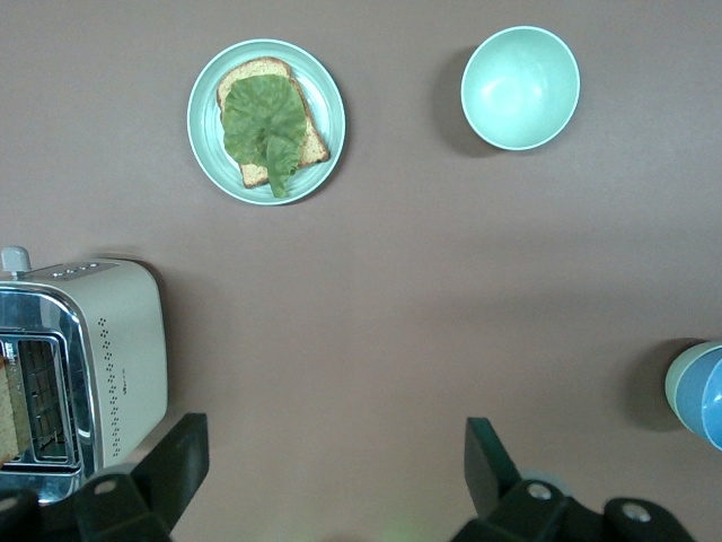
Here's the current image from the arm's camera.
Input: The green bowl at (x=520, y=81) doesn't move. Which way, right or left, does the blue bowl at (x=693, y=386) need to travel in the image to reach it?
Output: left
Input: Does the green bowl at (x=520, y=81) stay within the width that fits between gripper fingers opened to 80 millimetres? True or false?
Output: False.
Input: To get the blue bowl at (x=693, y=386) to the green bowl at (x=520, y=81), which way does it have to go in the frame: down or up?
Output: up
